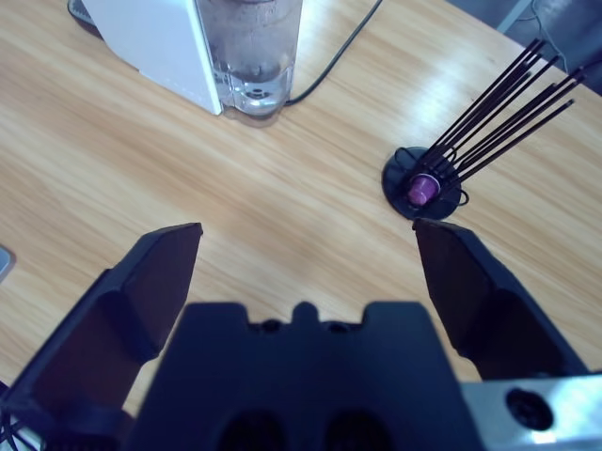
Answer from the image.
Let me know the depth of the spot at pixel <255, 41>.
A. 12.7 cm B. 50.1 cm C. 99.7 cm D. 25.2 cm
D

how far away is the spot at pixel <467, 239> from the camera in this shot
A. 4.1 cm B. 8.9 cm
B

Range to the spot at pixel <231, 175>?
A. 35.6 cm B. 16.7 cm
A

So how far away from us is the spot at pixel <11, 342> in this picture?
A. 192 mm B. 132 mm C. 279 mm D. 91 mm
C

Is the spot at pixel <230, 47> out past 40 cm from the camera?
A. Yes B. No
B

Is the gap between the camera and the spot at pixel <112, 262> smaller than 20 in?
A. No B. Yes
B

